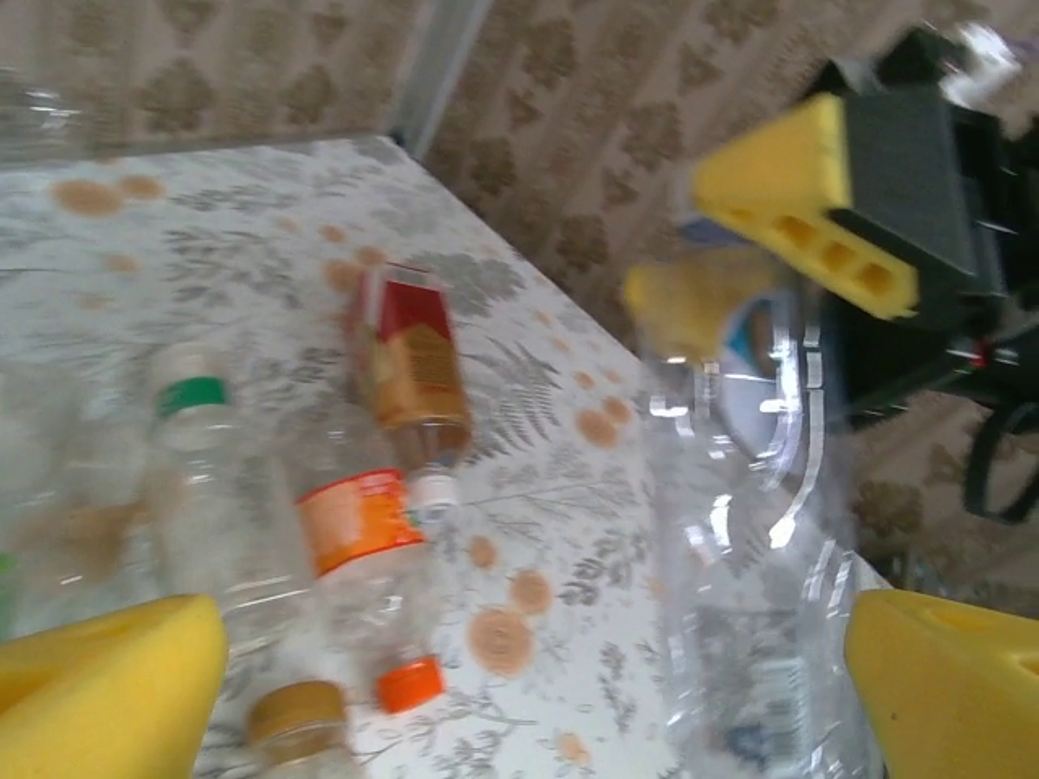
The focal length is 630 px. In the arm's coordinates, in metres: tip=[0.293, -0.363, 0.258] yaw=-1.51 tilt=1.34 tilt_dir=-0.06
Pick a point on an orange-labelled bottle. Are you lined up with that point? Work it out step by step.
Orange-labelled bottle: pixel (349, 520)
Spot straight below the gripper: below the image
Error right in the image ≈ -0.005 m
Error up in the image ≈ 0.143 m
Image right, in the arm's axes = (cos(yaw), sin(yaw)) = (cos(-1.51), sin(-1.51)) = (0.061, -0.998)
Image up, in the arm's axes = (-sin(yaw), cos(yaw)) = (0.998, 0.061)
Move = error right · image right + error up · image up = -0.005 · (0.061, -0.998) + 0.143 · (0.998, 0.061) = (0.142, 0.014) m
New position = tip + move = (0.293, -0.363) + (0.142, 0.014) = (0.435, -0.349) m
Length of the move = √(0.142² + 0.014²) = 0.143 m
Lined up (within 0.02 m)? 0.143 ≥ 0.02, so no
